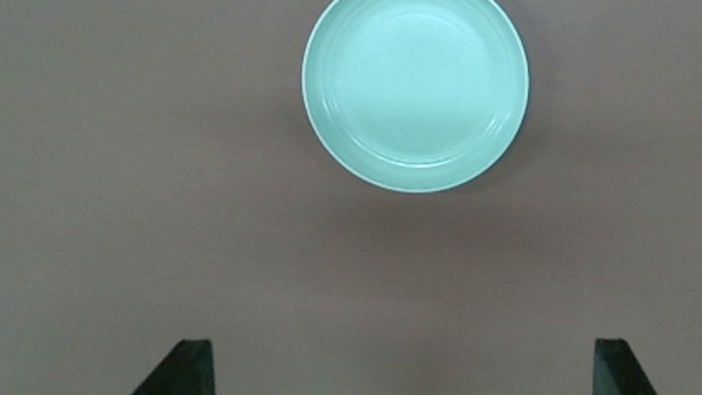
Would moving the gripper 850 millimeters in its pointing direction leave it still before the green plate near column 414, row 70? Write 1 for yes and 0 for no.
0
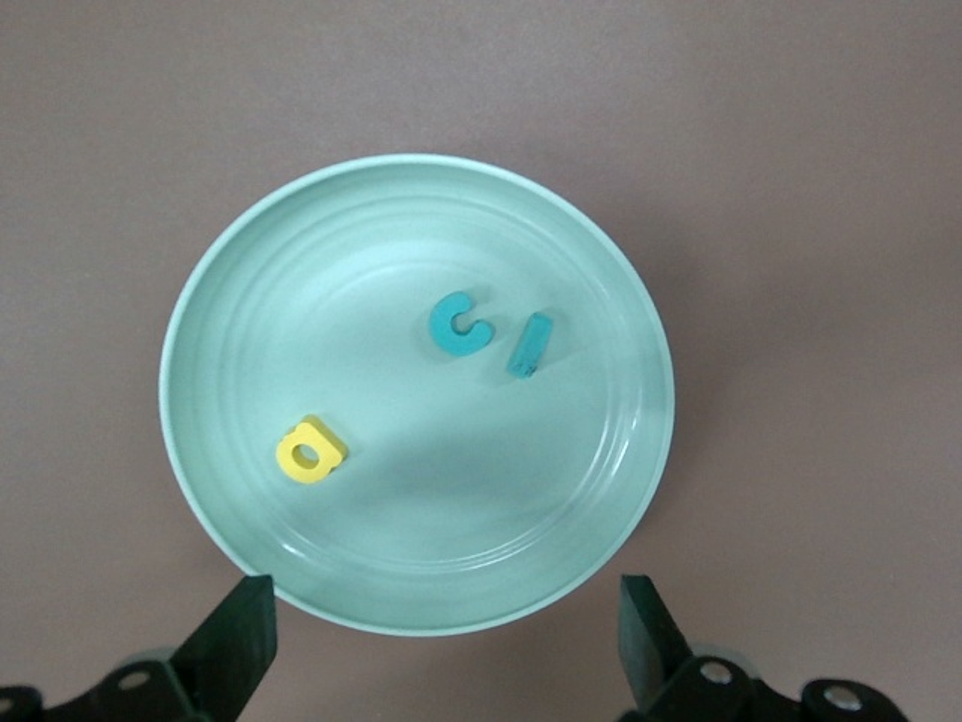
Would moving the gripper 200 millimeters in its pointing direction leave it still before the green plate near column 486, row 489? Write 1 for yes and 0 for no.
0
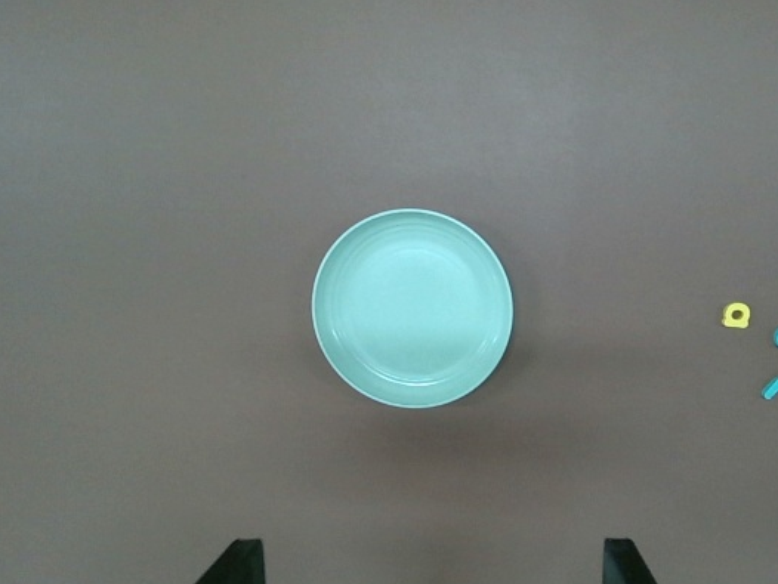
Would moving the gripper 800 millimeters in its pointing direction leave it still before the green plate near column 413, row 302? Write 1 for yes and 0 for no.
0
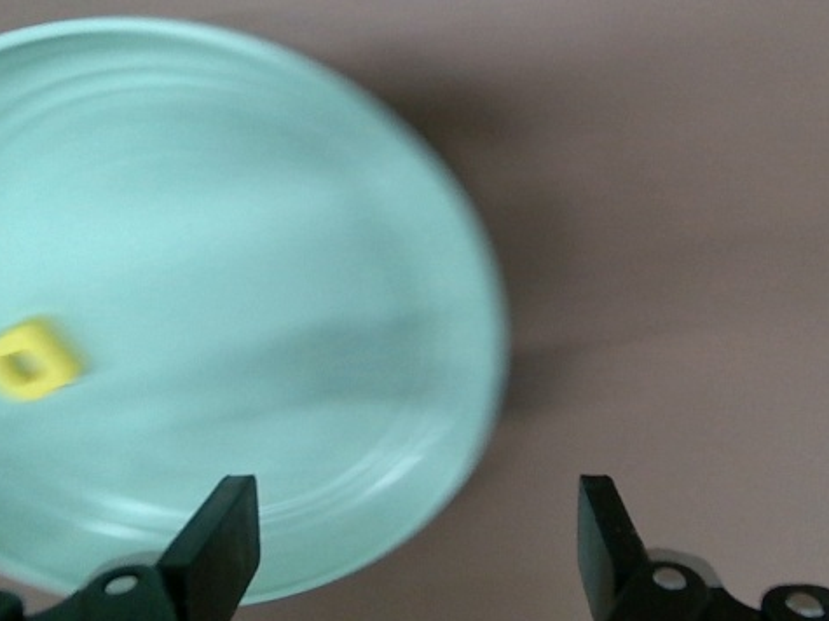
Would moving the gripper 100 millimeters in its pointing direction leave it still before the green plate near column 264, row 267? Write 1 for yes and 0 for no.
0
